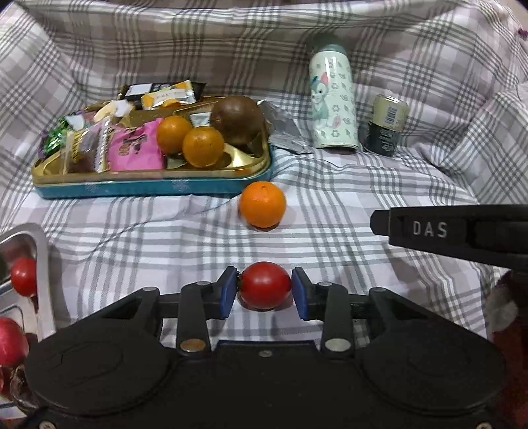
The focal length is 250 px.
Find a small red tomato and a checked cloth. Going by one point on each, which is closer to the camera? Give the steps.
Small red tomato: pixel (264, 285), depth ≈ 13.9 cm
Checked cloth: pixel (346, 204), depth ≈ 25.4 cm
Comparison: 13.9 < 25.4
Answer: small red tomato
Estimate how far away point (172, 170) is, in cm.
21.2
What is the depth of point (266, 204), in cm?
20.2
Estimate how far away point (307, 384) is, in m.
0.05
